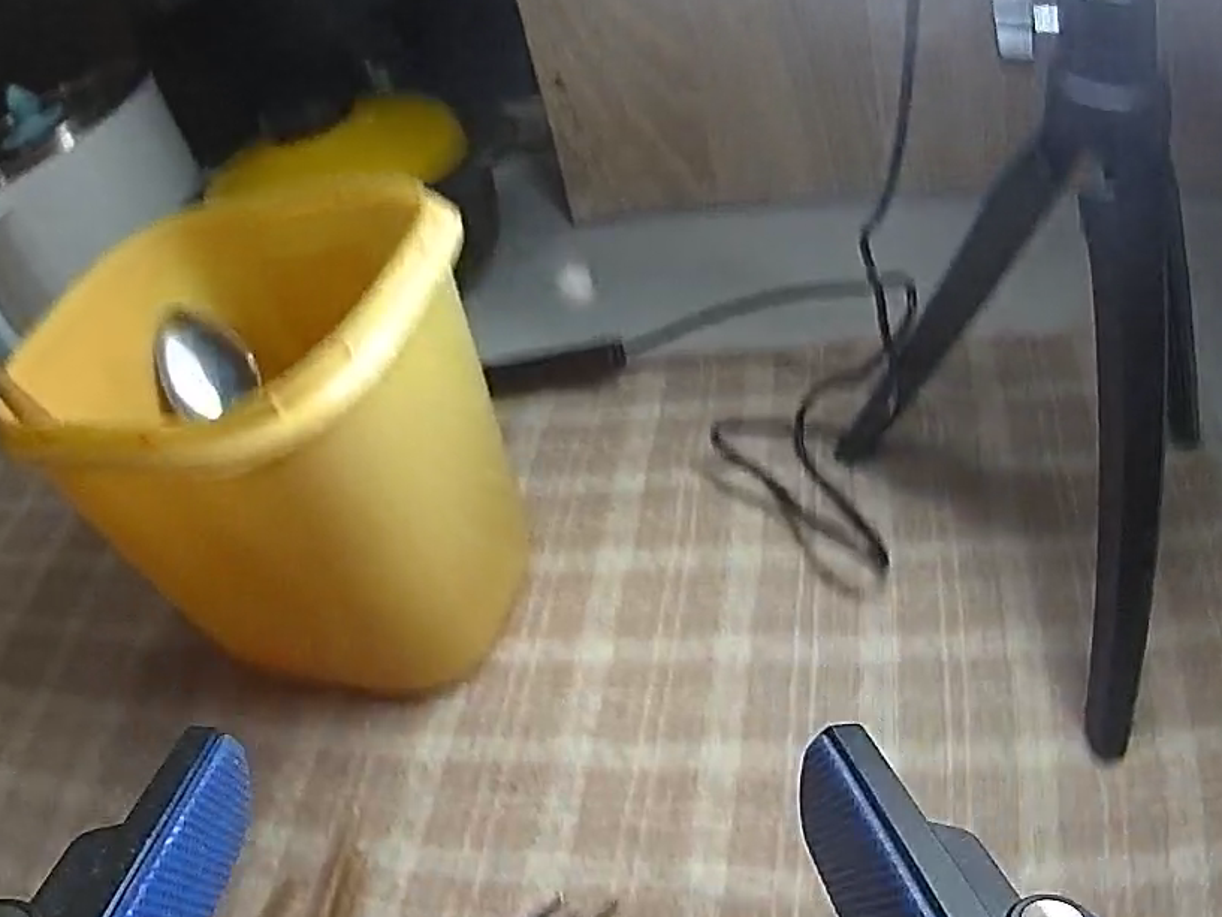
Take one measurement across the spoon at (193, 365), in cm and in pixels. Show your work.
Real size: about 3.5 cm
Endpoints: (158, 390), (236, 336)
Apparent size = sqrt((236 - 158)^2 + (390 - 336)^2) = 95 px
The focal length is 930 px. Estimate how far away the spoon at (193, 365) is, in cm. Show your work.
Depth = focal length * real size / apparent size = 930 * 3.5 / 95 = 34.3 cm
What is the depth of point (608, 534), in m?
0.34
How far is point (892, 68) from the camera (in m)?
0.40
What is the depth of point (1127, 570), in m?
0.20
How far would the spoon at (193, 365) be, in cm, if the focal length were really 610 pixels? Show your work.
Depth = focal length * real size / apparent size = 610 * 3.5 / 95 = 22.5 cm
